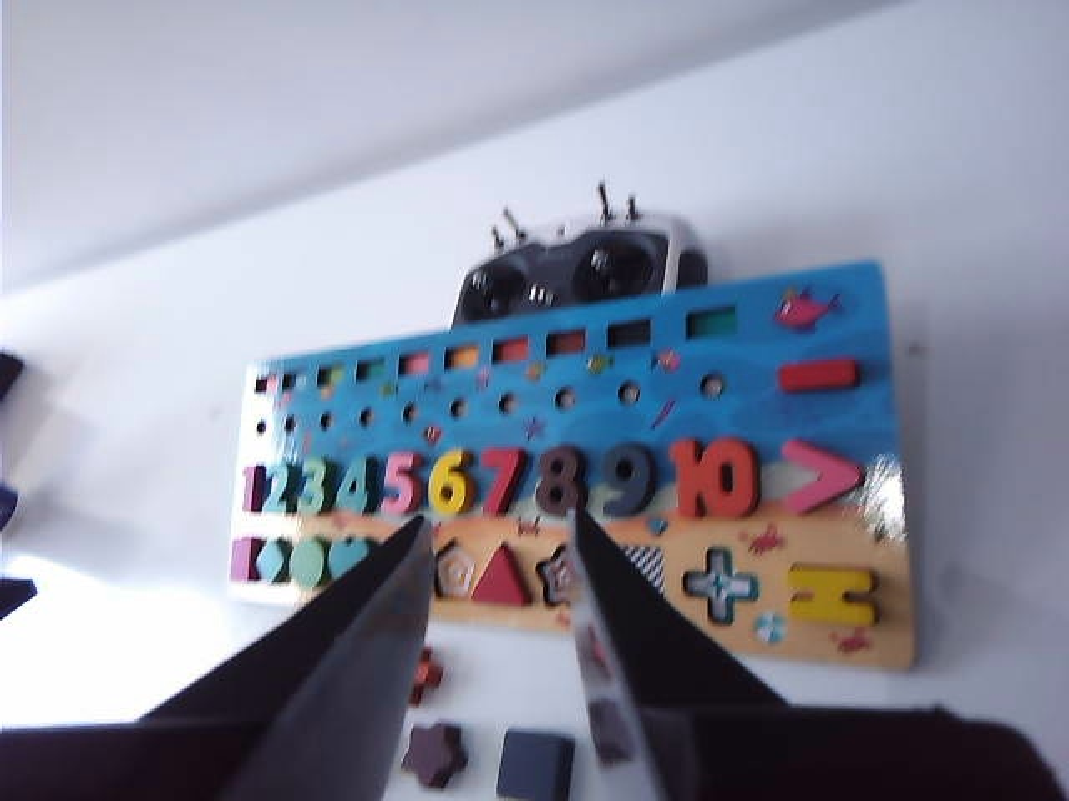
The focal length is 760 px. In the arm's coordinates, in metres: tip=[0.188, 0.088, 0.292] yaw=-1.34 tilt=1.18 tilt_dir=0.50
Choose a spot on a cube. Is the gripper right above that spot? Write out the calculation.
Cube: pixel (535, 765)
Spot straight below the gripper: below the picture
Offset right in the picture ≈ -0.124 m
Offset up in the picture ≈ 0.021 m
Picture right, in the arm's axes = (cos(yaw), sin(yaw)) = (cos(-1.34), sin(-1.34)) = (0.229, -0.973)
Picture up, in the arm's axes = (-sin(yaw), cos(yaw)) = (0.973, 0.229)
Move = offset right * picture right + offset up * picture up = -0.124 * (0.229, -0.973) + 0.021 * (0.973, 0.229) = (-0.008, 0.125) m
New position = tip + move = (0.188, 0.088) + (-0.008, 0.125) = (0.180, 0.213) m
Distance to move = sqrt((-0.008)^2 + 0.125^2) = 0.125 m
Lined up (within 0.02 m)? 0.125 >= 0.02, so no
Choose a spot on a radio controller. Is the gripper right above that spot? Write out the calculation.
Radio controller: pixel (582, 266)
Spot straight below the gripper: below the picture
Offset right in the picture ≈ -0.071 m
Offset up in the picture ≈ 0.280 m
Picture right, in the arm's axes = (cos(yaw), sin(yaw)) = (cos(-1.34), sin(-1.34)) = (0.229, -0.973)
Picture up, in the arm's axes = (-sin(yaw), cos(yaw)) = (0.973, 0.229)
Move = offset right * picture right + offset up * picture up = -0.071 * (0.229, -0.973) + 0.280 * (0.973, 0.229) = (0.256, 0.133) m
New position = tip + move = (0.188, 0.088) + (0.256, 0.133) = (0.444, 0.221) m
Distance to move = sqrt(0.256^2 + 0.133^2) = 0.288 m
Lined up (within 0.02 m)? 0.288 >= 0.02, so no
